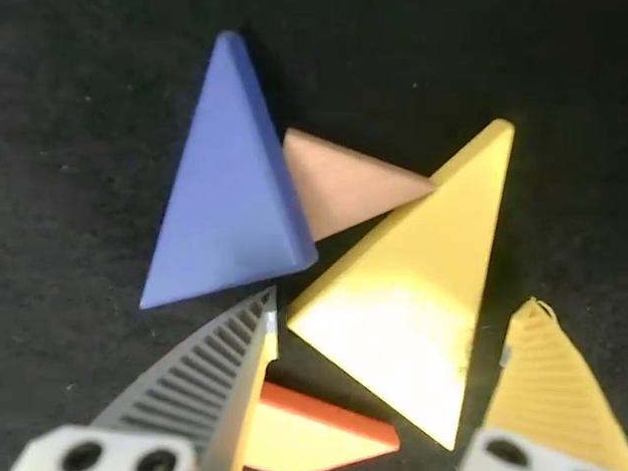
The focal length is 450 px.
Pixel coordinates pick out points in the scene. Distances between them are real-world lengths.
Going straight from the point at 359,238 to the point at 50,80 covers 7.4 centimeters.
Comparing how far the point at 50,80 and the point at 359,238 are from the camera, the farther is the point at 359,238.
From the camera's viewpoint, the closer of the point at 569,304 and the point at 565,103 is the point at 565,103.
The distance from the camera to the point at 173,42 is 8.6 centimeters.
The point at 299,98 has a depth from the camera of 9.2 centimeters.
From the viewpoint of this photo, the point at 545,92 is 9.6 centimeters away.
